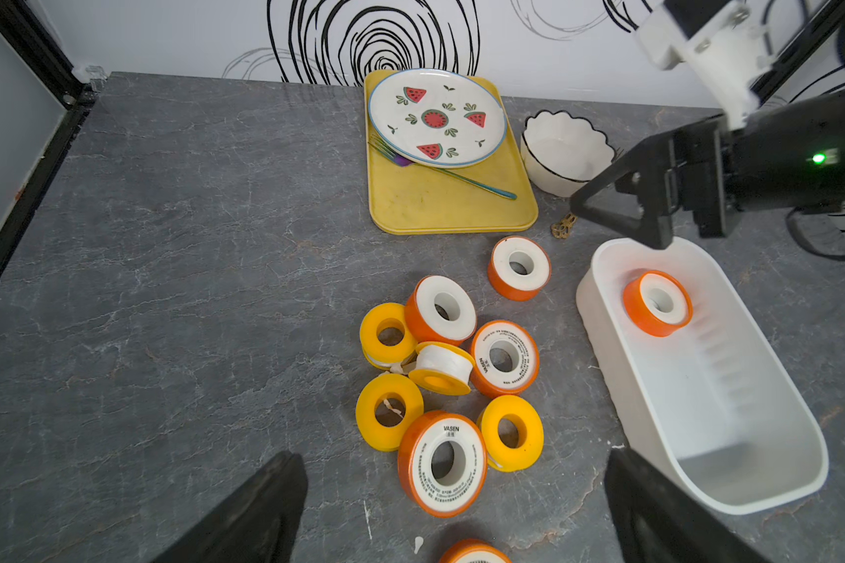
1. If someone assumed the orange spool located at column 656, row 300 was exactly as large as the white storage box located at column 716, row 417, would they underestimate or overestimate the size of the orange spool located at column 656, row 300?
overestimate
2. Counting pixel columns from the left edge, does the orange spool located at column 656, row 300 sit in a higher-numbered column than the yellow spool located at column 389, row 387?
yes
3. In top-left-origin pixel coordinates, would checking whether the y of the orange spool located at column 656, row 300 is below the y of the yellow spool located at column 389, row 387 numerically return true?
yes
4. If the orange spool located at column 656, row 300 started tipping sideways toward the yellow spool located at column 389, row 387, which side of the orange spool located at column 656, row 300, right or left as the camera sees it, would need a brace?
left
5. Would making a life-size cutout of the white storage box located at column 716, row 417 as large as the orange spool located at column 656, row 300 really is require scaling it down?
yes
